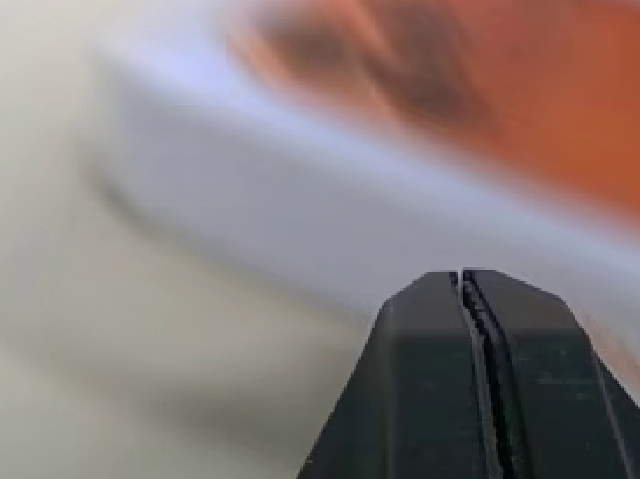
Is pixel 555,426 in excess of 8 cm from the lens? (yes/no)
No

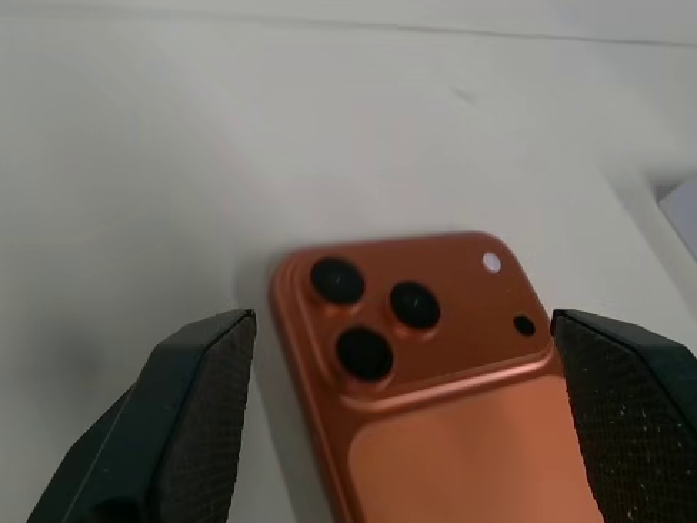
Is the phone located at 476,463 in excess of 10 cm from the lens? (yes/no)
Yes

